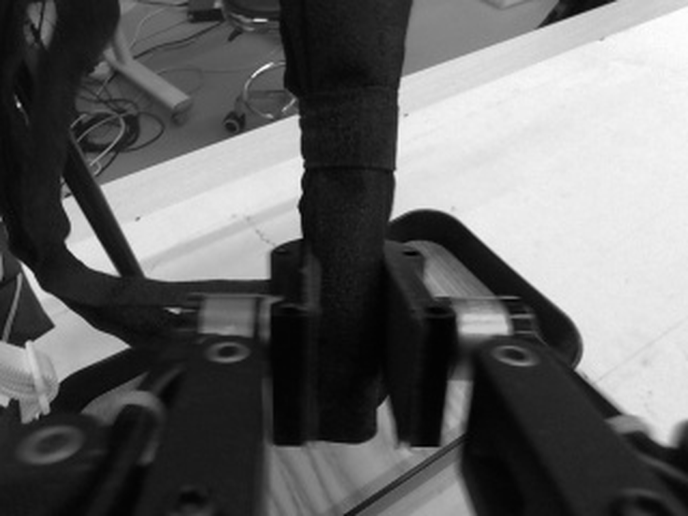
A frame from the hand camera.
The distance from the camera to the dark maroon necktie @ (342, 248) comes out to 3.6 inches.
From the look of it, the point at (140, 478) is 2.0 inches from the camera.
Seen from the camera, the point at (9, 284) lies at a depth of 6.6 inches.
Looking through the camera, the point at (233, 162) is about 13.1 inches away.
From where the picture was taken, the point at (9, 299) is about 6.6 inches away.
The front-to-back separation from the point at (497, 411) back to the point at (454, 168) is 9.3 inches.
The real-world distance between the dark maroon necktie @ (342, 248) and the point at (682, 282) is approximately 9.1 inches.
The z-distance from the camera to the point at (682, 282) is 9.8 inches.
